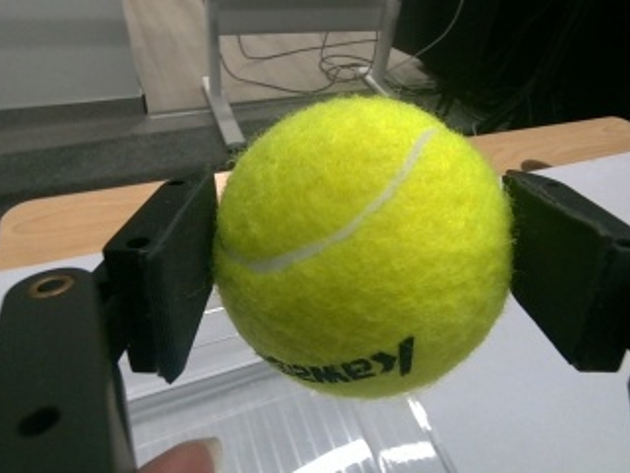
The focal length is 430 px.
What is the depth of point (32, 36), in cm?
137.3
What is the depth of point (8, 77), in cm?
141.9
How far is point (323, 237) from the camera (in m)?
0.082
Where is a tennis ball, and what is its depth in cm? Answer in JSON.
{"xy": [361, 245], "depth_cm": 8.0}
